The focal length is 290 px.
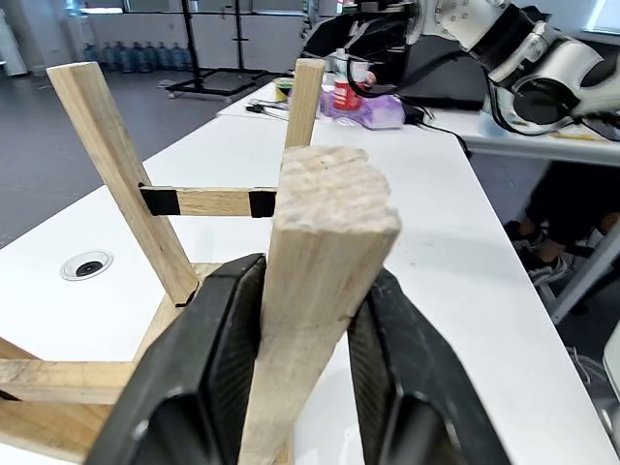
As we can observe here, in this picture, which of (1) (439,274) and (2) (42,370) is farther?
(1) (439,274)

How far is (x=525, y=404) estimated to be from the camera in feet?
0.84

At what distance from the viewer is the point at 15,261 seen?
372 millimetres

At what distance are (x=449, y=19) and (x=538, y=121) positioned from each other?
0.14 metres

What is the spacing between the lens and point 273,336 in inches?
3.16

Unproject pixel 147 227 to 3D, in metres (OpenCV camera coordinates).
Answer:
(-0.118, -0.015, 0.213)

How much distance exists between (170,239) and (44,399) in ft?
0.42

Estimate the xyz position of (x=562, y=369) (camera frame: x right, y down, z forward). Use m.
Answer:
(0.244, 0.118, 0.282)

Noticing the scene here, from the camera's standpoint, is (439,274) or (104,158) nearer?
(104,158)

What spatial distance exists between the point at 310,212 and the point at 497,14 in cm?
37.7

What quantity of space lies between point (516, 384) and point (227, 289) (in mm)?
313

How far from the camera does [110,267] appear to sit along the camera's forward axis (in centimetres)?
37.2

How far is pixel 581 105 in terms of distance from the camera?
29.5cm

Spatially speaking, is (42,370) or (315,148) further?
(42,370)

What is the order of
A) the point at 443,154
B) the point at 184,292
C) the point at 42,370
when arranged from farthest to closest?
the point at 443,154
the point at 184,292
the point at 42,370

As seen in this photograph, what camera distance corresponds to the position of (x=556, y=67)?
29.1cm

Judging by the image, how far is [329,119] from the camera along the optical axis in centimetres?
91.1

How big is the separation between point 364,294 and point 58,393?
0.17m

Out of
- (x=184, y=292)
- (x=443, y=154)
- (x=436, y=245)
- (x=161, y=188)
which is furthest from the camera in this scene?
(x=443, y=154)

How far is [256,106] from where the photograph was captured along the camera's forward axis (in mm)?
980

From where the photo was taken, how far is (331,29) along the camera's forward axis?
0.30m

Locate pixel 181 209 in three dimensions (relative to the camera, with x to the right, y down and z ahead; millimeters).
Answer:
(-90, -27, 205)

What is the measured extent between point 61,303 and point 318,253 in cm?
38.7
